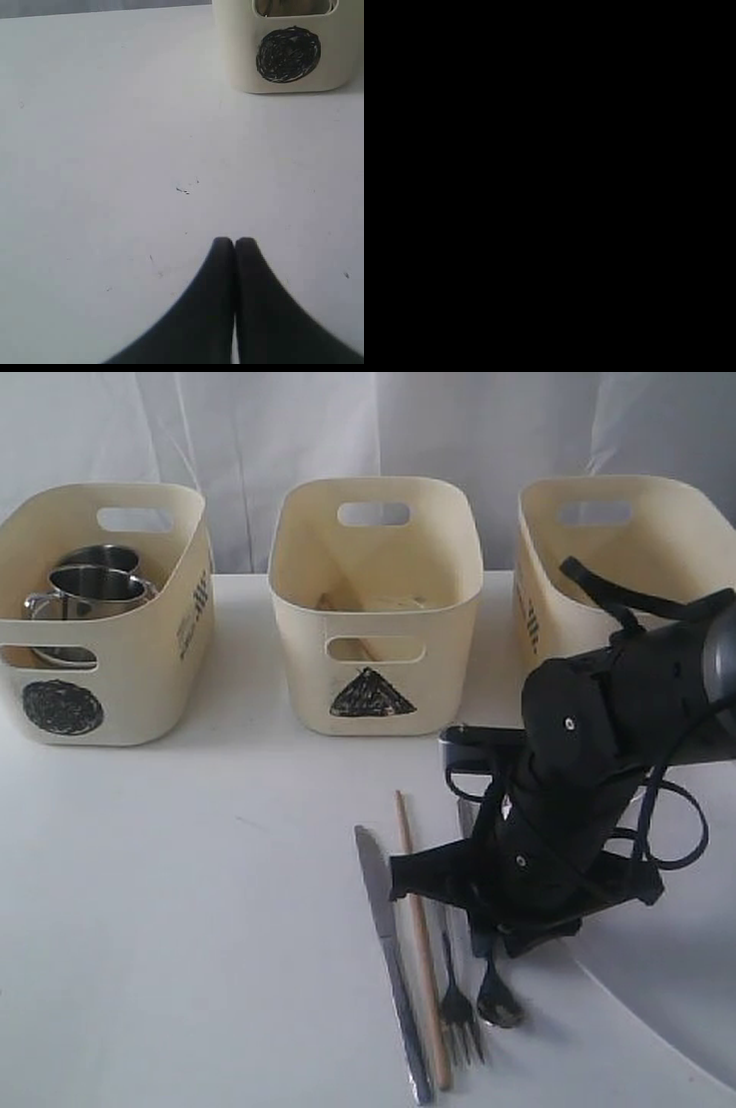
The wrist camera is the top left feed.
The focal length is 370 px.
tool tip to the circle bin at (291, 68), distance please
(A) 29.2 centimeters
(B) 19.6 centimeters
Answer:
A
